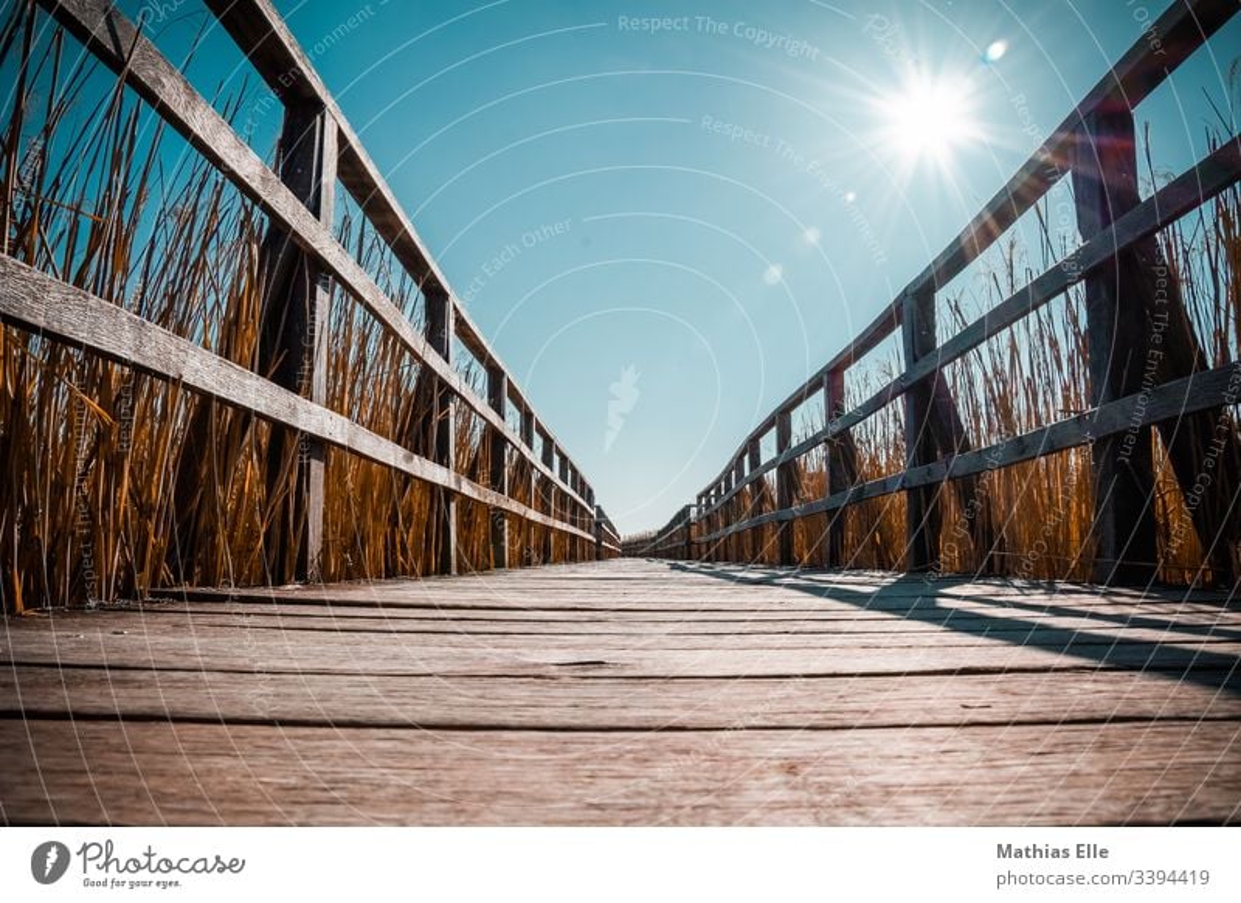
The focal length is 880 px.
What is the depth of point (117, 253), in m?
1.430
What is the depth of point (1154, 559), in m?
1.911
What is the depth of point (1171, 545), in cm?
194.2
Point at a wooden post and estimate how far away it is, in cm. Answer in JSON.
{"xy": [298, 342], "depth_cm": 185.1}
